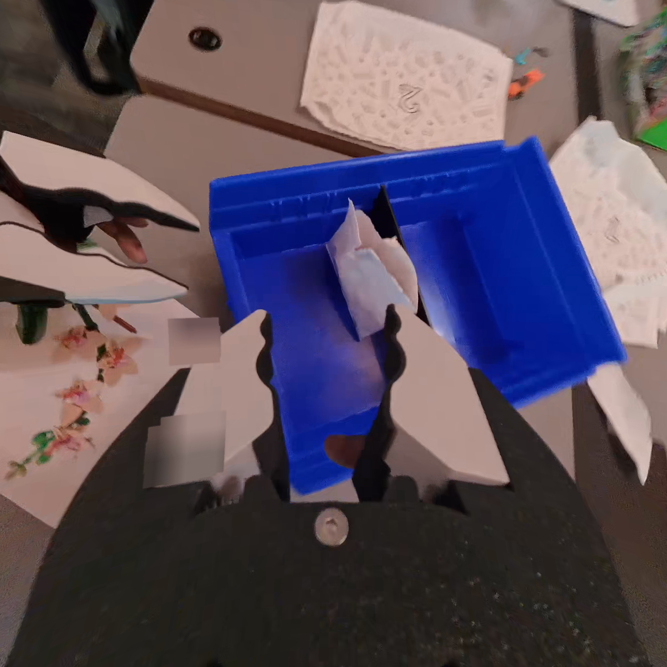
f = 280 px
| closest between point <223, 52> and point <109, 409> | Point <109, 409>. |
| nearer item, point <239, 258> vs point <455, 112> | Point <239, 258>. |
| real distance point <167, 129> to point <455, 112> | 348 millimetres. |
